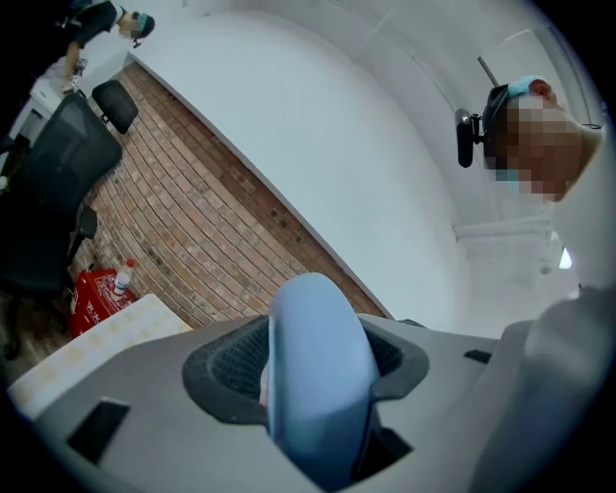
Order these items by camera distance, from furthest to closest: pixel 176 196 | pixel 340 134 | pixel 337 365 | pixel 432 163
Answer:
pixel 432 163, pixel 340 134, pixel 176 196, pixel 337 365

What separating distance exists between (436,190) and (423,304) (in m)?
1.17

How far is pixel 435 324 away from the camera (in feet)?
3.88

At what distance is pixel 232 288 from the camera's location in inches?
27.92

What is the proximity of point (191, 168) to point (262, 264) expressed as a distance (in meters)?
0.70

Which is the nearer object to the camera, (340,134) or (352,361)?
(352,361)

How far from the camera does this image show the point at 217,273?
2.241 feet

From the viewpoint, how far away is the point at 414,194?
3.313ft

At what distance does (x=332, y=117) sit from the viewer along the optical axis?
0.77m

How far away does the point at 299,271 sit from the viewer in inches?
33.37

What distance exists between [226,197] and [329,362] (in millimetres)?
853

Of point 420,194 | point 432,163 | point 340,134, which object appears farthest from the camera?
point 432,163

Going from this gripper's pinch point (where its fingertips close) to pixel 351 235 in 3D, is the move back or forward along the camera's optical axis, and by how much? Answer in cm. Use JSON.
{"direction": "forward", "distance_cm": 67.0}

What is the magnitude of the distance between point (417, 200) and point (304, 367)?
139.4cm

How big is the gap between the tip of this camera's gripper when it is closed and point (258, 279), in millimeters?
720

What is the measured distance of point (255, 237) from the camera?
2.500 feet

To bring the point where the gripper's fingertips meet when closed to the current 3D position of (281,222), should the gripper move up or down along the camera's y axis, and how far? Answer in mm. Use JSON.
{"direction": "up", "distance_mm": 183}

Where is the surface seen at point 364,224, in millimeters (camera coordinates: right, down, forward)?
(326, -121, 811)

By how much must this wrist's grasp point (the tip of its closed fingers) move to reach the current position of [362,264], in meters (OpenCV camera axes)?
(0.304, 0.055, 0.695)

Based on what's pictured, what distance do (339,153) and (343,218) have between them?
1.302 ft

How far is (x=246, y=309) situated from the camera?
0.73m

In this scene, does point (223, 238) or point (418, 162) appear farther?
point (418, 162)

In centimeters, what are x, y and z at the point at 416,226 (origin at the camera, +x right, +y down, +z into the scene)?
(86.5, -15.1, 100.4)

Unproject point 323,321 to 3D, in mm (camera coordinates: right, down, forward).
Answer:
(11, 52, 93)

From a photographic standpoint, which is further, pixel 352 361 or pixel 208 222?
pixel 208 222

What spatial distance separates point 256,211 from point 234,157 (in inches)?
14.27

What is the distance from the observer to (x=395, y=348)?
6.2 cm
